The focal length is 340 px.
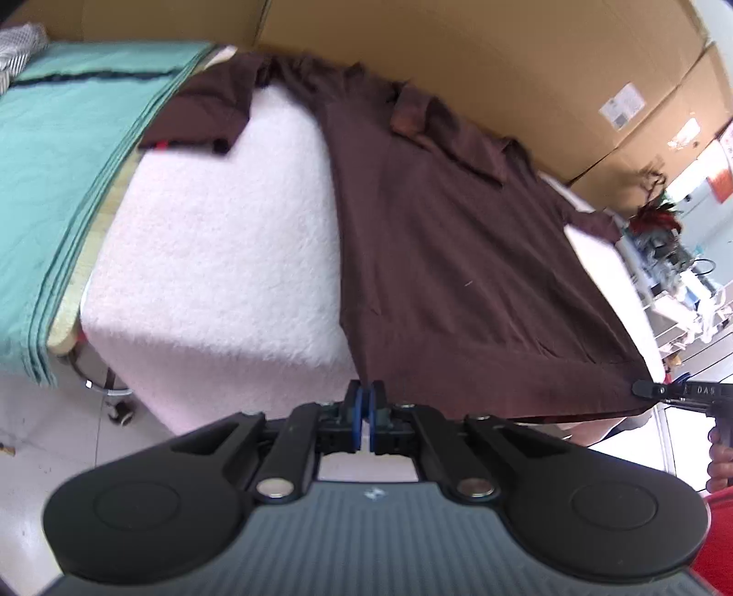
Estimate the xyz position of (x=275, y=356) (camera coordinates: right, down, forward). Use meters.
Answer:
(-0.060, 0.031, 0.200)

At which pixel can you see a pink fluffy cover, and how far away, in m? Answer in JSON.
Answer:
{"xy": [220, 257], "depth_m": 0.213}

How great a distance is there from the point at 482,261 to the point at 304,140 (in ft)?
0.701

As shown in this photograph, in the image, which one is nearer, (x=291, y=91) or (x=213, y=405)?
(x=213, y=405)

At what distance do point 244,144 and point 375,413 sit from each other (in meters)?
0.274

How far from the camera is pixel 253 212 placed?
0.794ft

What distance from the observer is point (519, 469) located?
0.206ft

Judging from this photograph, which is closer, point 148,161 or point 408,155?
point 148,161

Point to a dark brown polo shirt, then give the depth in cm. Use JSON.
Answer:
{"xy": [458, 257], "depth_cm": 30.3}

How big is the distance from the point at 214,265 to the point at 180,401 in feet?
0.338

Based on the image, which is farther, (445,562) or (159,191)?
(159,191)

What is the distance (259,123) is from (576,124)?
1.800 feet

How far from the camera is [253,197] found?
0.817 ft

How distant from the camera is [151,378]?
0.625 feet

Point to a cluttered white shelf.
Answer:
[678, 284]

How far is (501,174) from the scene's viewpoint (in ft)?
1.407

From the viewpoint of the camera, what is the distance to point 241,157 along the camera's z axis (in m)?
0.264

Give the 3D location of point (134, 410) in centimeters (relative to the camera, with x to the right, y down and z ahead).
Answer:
(-55.3, 24.1, 62.0)

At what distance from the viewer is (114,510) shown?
0.041 metres

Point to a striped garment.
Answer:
(19, 51)

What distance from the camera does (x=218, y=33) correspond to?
0.348 m
